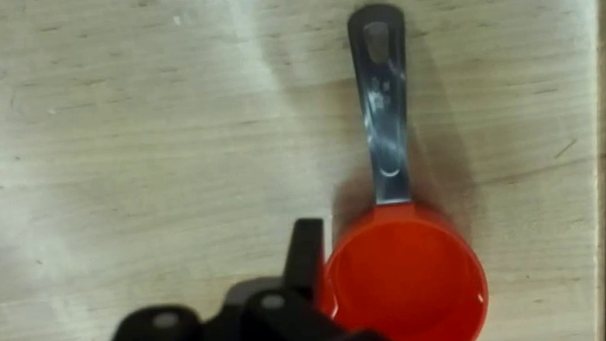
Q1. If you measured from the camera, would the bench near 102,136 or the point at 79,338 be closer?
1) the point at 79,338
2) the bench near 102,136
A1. 2)

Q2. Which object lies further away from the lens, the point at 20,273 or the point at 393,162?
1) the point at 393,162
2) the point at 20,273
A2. 2)

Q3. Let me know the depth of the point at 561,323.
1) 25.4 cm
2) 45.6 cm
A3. 1)

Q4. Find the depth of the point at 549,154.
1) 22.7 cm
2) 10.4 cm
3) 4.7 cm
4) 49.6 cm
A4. 1)

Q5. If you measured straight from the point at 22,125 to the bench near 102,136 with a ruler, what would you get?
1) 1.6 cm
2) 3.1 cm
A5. 2)

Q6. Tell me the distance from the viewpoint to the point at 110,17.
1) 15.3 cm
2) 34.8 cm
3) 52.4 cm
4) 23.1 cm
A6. 4)

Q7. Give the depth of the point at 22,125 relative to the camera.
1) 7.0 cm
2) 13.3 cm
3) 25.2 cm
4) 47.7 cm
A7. 3)

